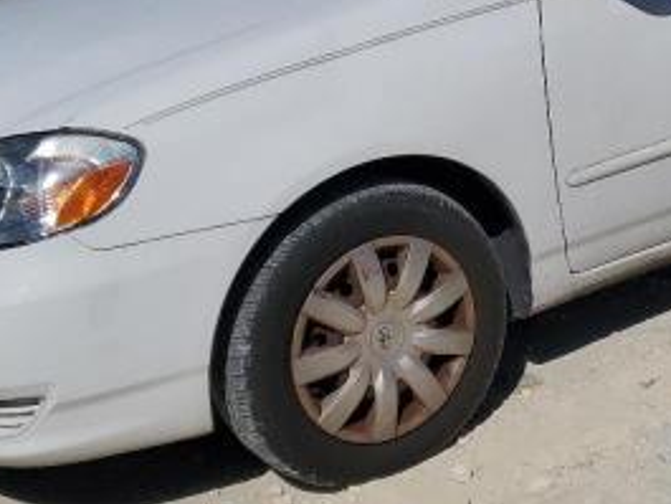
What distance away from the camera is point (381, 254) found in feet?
10.6

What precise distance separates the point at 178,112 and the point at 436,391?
3.07 feet

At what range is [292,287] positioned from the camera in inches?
122

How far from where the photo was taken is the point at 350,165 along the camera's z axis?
312cm

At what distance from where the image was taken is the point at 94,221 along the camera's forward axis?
116 inches

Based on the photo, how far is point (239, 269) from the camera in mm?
3068

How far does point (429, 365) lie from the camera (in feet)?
11.1

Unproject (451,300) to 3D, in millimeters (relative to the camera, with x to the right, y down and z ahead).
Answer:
(279, 115, 3346)

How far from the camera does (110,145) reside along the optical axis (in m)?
2.97

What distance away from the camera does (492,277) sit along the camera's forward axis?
3.39 m

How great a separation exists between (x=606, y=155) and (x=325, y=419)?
3.13 feet

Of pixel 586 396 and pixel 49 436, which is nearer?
pixel 49 436

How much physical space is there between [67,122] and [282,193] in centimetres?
47

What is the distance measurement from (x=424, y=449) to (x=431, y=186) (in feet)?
2.10

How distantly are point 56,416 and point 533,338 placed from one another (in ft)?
5.11

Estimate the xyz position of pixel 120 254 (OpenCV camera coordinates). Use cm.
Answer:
(-44, 0, 295)

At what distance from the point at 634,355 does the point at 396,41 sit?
1252mm

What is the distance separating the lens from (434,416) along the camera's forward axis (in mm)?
3402

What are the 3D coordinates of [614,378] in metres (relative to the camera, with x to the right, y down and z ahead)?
(0.75, 0.34, 3.75)
